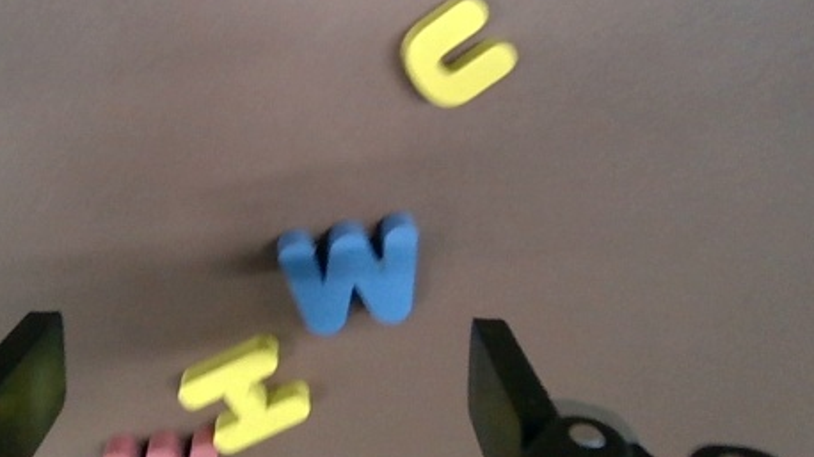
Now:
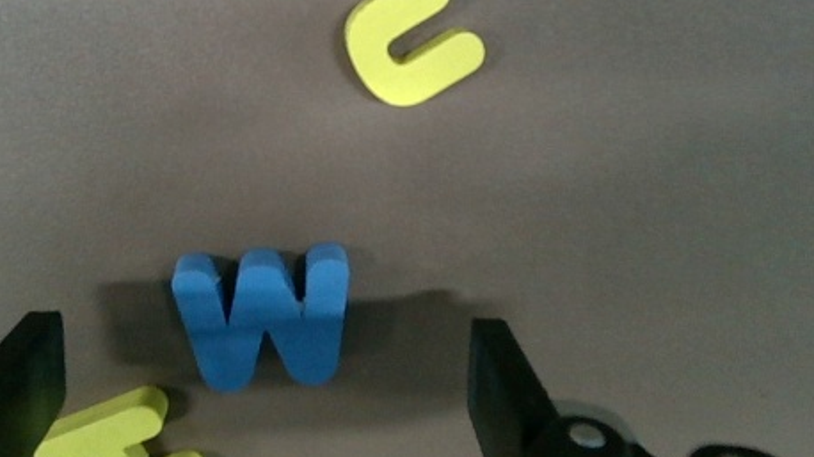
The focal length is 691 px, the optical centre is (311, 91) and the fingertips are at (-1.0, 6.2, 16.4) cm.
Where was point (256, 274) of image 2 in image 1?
[344, 242]
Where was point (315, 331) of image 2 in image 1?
[393, 283]
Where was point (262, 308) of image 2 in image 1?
[349, 268]
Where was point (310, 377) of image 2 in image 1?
[390, 319]
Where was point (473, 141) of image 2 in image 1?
[509, 125]
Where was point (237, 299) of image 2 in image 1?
[330, 263]
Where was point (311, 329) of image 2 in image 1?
[390, 282]
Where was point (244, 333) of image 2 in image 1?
[337, 288]
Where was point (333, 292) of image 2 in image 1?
[405, 251]
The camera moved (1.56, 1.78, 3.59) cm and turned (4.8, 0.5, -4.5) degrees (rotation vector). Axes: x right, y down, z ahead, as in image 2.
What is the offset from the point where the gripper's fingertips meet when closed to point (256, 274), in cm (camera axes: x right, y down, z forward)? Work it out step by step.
In image 1: (344, 242)
Lens distortion: small
With the camera's turn undone = (344, 242) rotated by (-4.8, -0.5, 4.5) degrees = (324, 306)
Parallax in x = 324 - 256 = 68 px
Pixels from centre = 324 - 311 = 13 px
Depth = (focal length * move right - pixels from centre * move ahead) / parallax = (691 * 1.56 - 13 * 3.59) / 68 = (1077.96 - 46.67) / 68 = 1031.29 / 68 = 15.2 cm
Right of the camera = (x - centre x) * depth / focal length = (256 - 311) * 15.2 / 691 = -1.2 cm
Down from the camera = (y - centre y) * depth / focal length = (274 - 91) * 15.2 / 691 = 4.0 cm
Offset = (right, down, depth) - fingertips = (-1.2, 4.0, 15.2) - (-1.0, 6.2, 16.4) = (-0.2, -2.2, -1.2) cm
If I closed now, would that point be between the fingertips? no
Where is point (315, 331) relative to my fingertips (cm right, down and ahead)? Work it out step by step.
In image 1: (393, 283)
Lens distortion: small
With the camera's turn undone = (393, 283) rotated by (-4.8, -0.5, 4.5) degrees = (371, 353)
Parallax in x = 371 - 315 = 56 px
Pixels from centre = 371 - 311 = 60 px
Depth = (focal length * move right - pixels from centre * move ahead) / parallax = (691 * 1.56 - 60 * 3.59) / 56 = (1077.96 - 215.4) / 56 = 862.56 / 56 = 15.4 cm
Right of the camera = (x - centre x) * depth / focal length = (315 - 311) * 15.4 / 691 = 0.1 cm
Down from the camera = (y - centre y) * depth / focal length = (331 - 91) * 15.4 / 691 = 5.3 cm
Offset = (right, down, depth) - fingertips = (0.1, 5.3, 15.4) - (-1.0, 6.2, 16.4) = (1.1, -0.9, -1.0) cm
If I closed now, would that point be between the fingertips? yes
